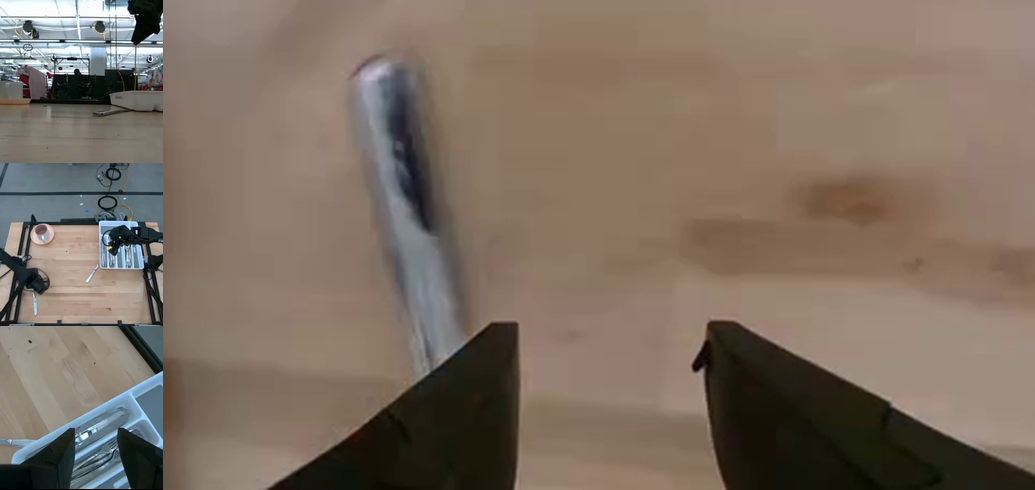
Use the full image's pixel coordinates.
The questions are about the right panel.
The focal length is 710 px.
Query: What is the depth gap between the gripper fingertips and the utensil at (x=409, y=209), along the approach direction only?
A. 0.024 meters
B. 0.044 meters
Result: B
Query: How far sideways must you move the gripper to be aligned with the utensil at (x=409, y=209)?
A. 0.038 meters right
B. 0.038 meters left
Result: B
